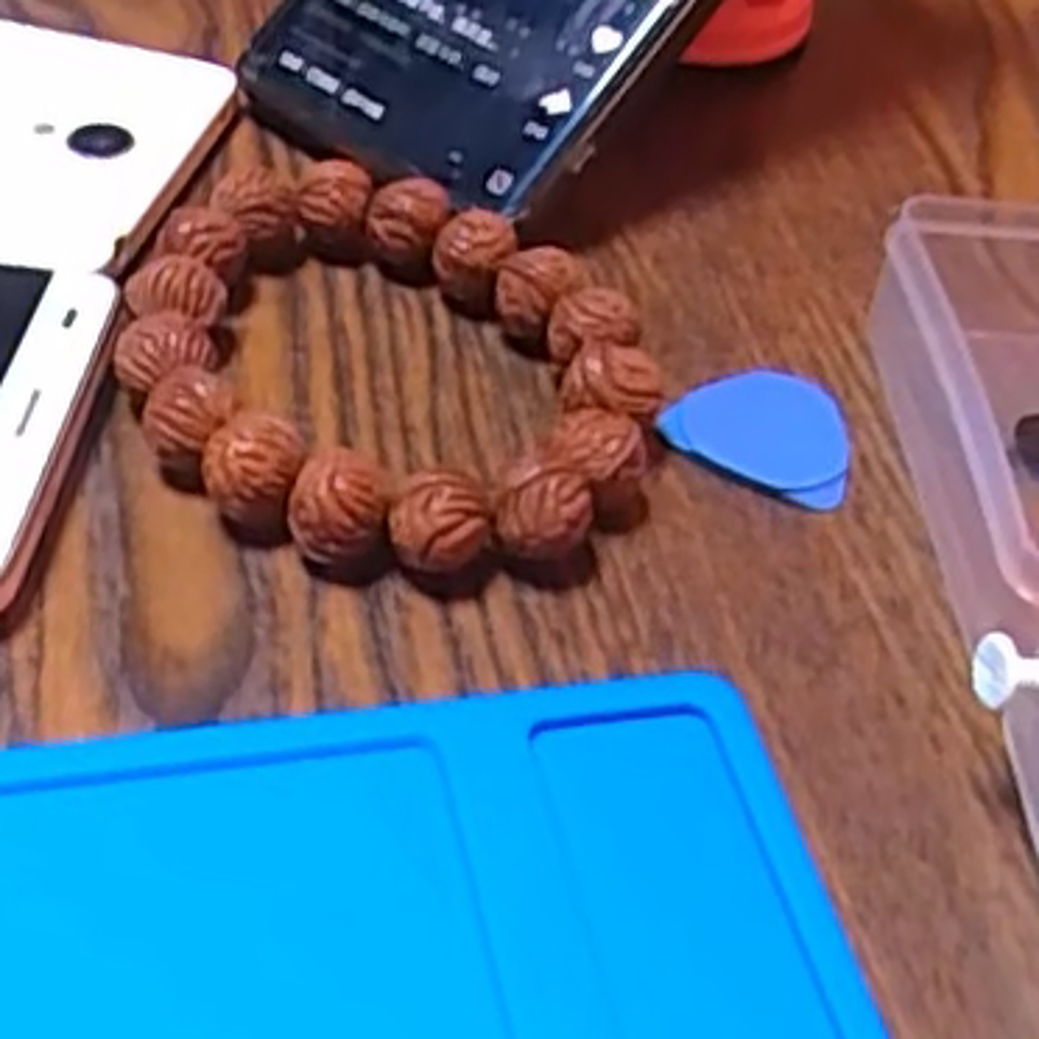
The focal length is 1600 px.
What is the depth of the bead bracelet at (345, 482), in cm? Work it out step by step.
Endpoints: (115, 375), (663, 375)
True size ≈ 8.7 cm
Size in pixels = 663 - 115 = 548 px
Depth = focal length · true size / size in pixels = 1600 · 8.7 / 548 = 25.4 cm
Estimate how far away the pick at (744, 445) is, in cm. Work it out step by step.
Endpoints: (658, 414), (846, 495)
True size ≈ 3.3 cm
Size in pixels = √((846 - 658)² + (495 - 414)²) = 205 px
Depth = focal length · true size / size in pixels = 1600 · 3.3 / 205 = 25.8 cm
